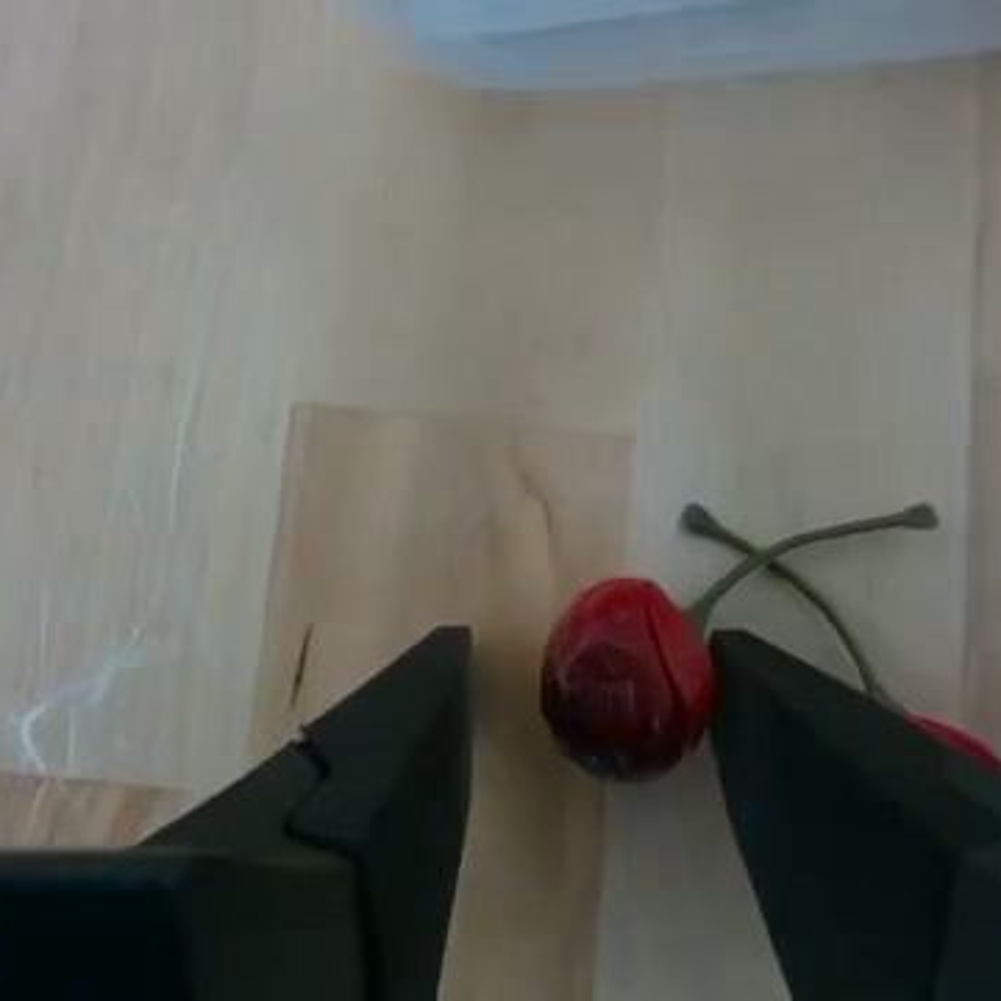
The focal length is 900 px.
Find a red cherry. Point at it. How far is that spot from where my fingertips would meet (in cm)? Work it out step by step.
Where the fingertips would meet: pixel (594, 667), depth ~ 11.0 cm
Red cherry: pixel (629, 685), depth ~ 9.8 cm
Forward = object depth - fingertip depth = 9.8 - 11.0 = -1.2 cm
Right of the fingertips ~ 0.3 cm
Down from the fingertips ~ 0.0 cm
Total distance = sqrt(forward**2 + right**2 + down**2) = sqrt((-1.2)**2 + 0.3**2 + 0.0**2) = 1.2 cm
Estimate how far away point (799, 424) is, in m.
0.116
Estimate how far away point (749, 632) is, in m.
0.104
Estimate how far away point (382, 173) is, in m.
0.118
